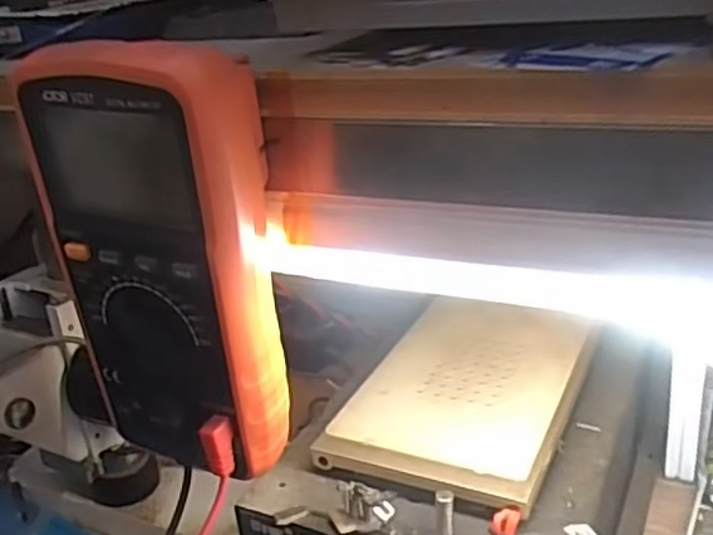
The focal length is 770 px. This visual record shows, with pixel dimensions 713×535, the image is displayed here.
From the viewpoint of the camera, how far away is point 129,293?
0.297 m

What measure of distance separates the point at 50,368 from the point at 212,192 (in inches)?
7.42

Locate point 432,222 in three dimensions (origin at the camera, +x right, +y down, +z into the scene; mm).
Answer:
(28, -16, 285)

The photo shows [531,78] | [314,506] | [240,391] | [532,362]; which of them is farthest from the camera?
[532,362]

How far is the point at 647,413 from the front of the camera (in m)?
0.523

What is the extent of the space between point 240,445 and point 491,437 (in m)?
0.136

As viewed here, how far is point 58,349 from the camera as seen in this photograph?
0.397 meters

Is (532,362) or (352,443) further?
(532,362)

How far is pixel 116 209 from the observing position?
27.8 centimetres

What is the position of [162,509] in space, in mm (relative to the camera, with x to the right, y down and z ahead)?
(-123, 153, 484)

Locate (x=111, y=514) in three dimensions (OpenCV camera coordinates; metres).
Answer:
(-0.156, 0.157, 0.484)

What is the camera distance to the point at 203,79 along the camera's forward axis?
0.817 ft

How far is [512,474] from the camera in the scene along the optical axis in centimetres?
36.1

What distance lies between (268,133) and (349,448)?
0.560 ft

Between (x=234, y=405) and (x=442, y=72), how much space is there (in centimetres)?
14.9

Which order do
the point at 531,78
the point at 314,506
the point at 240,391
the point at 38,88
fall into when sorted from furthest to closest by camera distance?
the point at 314,506, the point at 240,391, the point at 38,88, the point at 531,78

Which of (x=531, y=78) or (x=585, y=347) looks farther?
(x=585, y=347)

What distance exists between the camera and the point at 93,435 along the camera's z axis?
1.392 ft

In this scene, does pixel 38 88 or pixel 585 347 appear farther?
pixel 585 347

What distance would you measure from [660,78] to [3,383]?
31.2 cm

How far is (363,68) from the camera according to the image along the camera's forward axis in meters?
0.269

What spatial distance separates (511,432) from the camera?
1.284 feet

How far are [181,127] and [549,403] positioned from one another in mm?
255
